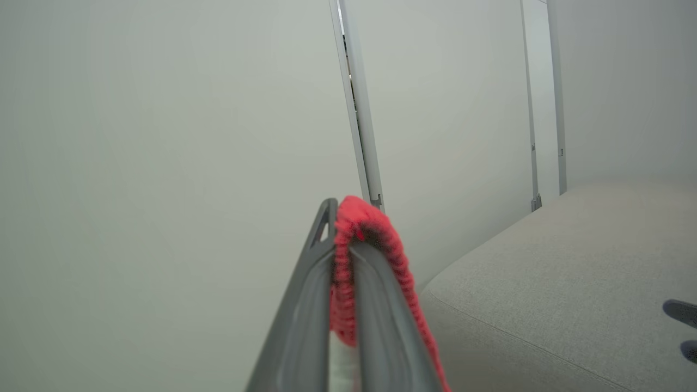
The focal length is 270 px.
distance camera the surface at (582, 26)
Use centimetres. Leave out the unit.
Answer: 100.9
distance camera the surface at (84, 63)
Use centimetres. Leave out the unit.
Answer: 41.6
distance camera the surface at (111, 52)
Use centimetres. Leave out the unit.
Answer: 43.4
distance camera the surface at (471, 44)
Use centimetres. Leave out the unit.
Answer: 101.2
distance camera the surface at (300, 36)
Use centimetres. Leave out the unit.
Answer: 62.8
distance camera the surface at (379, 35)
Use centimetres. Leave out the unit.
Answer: 75.5
